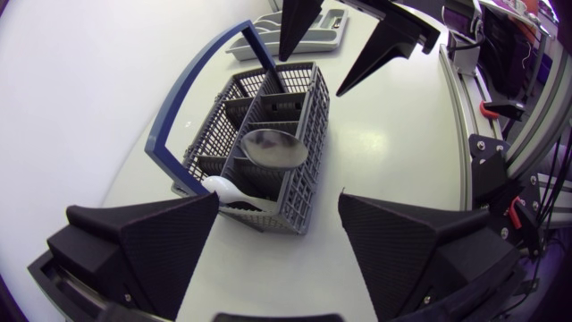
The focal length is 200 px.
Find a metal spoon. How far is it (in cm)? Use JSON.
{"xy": [271, 147], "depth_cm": 13.4}
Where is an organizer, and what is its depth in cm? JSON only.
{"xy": [273, 97], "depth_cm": 27.1}
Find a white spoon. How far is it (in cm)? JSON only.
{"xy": [217, 183], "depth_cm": 19.7}
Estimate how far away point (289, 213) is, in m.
0.19
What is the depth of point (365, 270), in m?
0.07
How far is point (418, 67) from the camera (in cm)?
34.7
